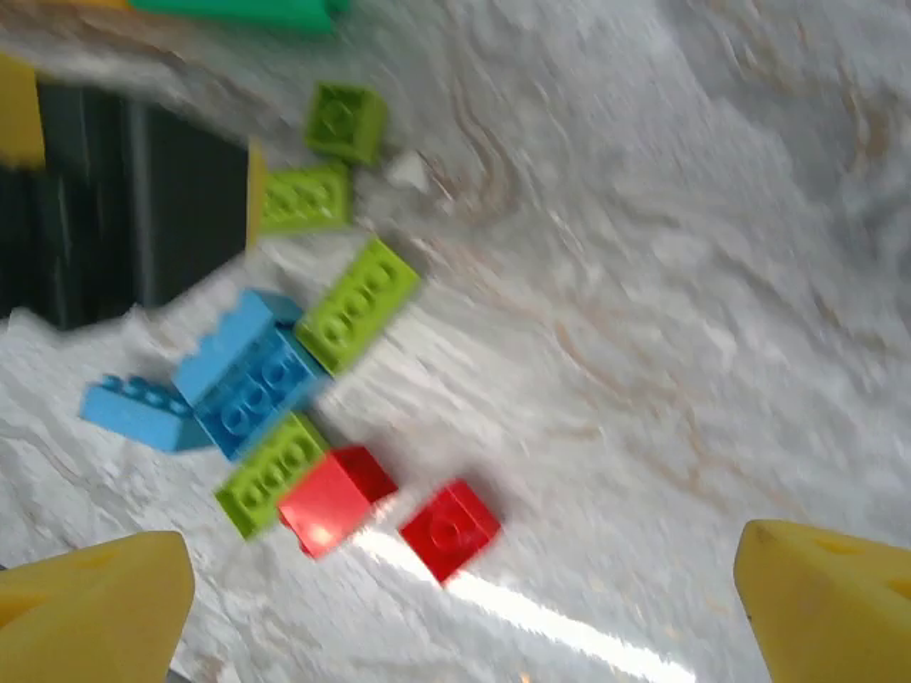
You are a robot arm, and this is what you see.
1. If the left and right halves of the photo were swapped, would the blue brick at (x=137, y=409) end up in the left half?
no
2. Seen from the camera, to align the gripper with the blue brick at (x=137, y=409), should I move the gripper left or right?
left
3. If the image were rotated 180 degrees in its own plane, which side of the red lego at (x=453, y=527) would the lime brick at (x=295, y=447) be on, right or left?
right
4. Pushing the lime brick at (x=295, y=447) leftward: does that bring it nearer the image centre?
no
